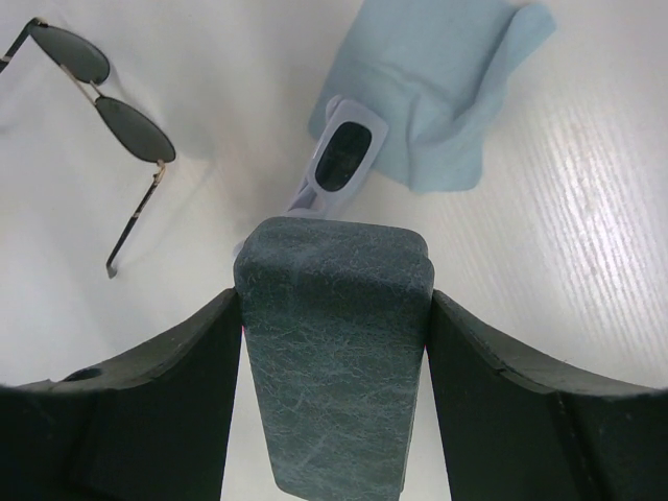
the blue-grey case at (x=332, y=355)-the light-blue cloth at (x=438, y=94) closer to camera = The blue-grey case
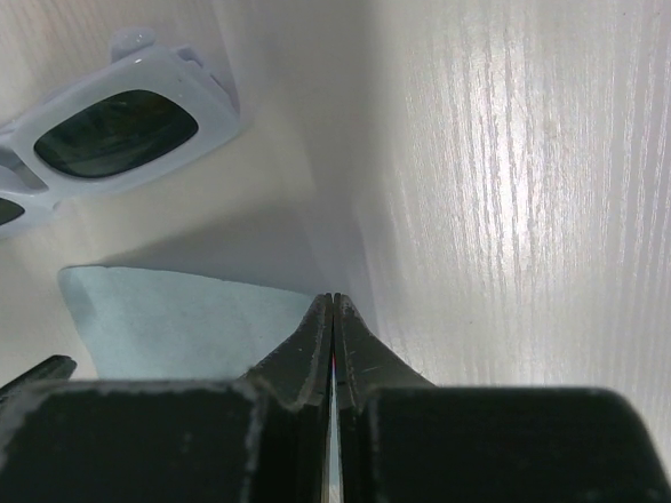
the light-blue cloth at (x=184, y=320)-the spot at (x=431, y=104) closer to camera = The spot at (x=431, y=104)
